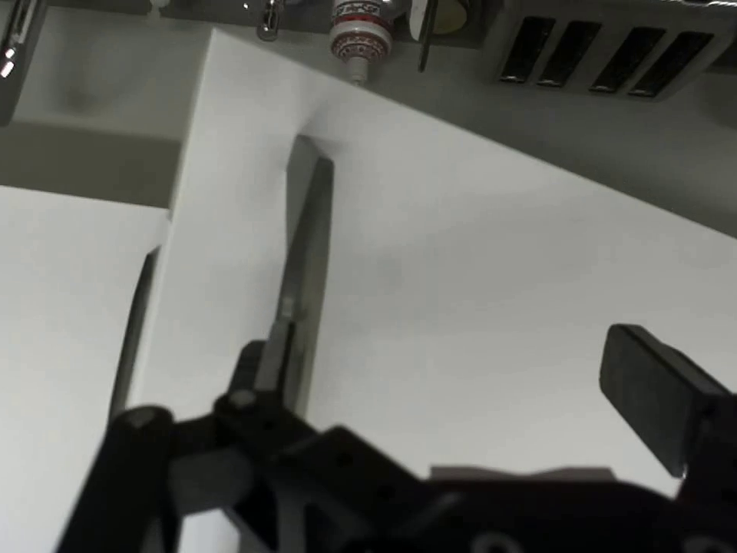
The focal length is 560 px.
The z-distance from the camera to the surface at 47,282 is 0.460 meters.
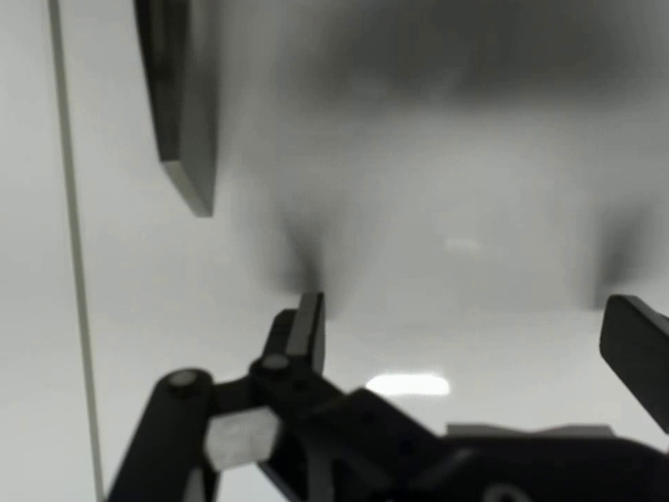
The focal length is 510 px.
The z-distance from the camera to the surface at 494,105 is 0.149 meters.
